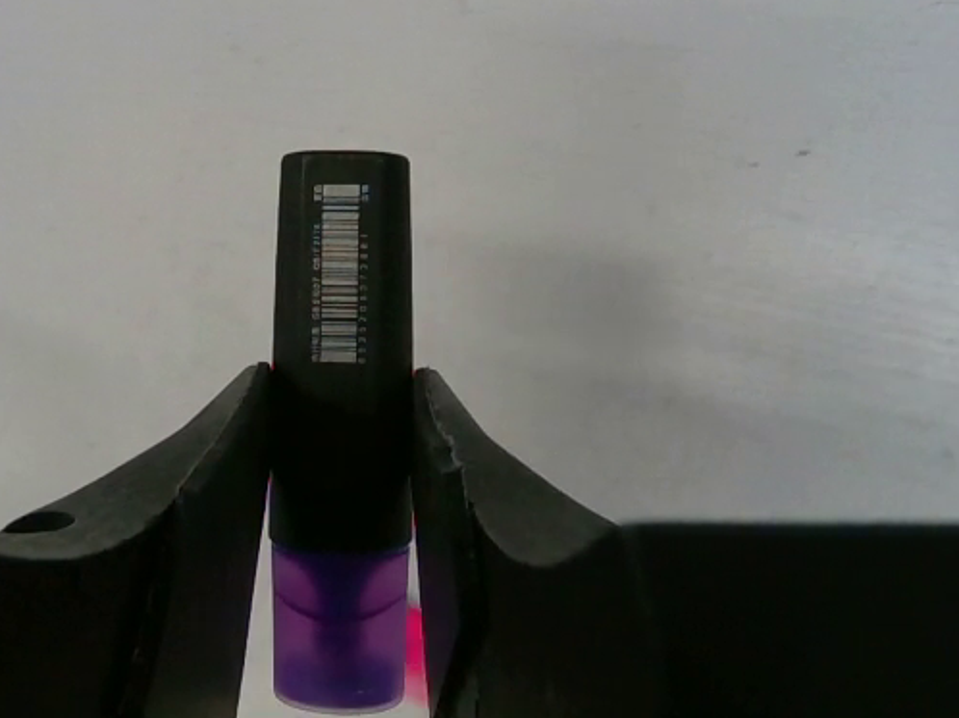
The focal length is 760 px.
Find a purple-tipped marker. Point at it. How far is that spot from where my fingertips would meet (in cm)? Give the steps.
Where the fingertips would meet: at (344, 387), depth ≈ 14.9 cm
Purple-tipped marker: at (343, 339), depth ≈ 13.4 cm
Ahead = object depth - fingertip depth = 13.4 - 14.9 = -1.5 cm
Right of the fingertips ≈ 0.1 cm
Down from the fingertips ≈ -1.0 cm
Straight-line distance = √(ahead² + right² + down²) = √((-1.5)² + 0.1² + (-1.0)²) = 1.8 cm
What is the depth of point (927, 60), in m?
0.247
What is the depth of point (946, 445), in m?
0.239
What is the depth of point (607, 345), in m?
0.295
